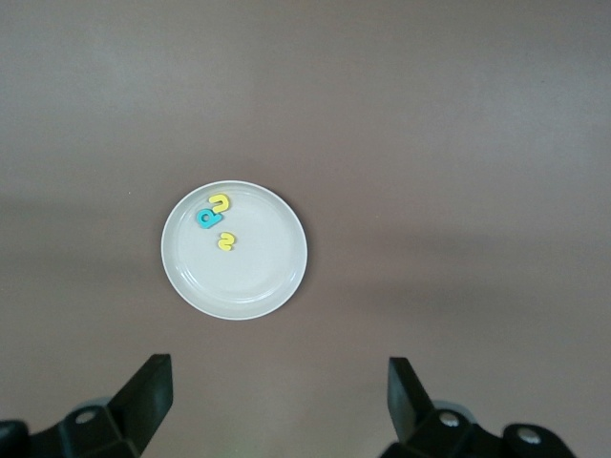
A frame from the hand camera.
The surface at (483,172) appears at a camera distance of 50.6 cm.
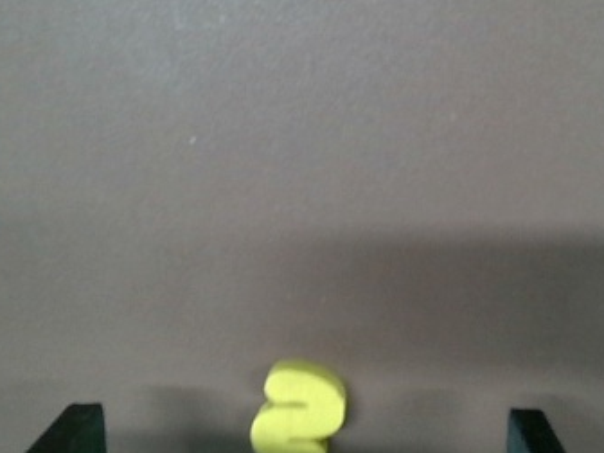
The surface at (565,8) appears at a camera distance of 15.4 cm.
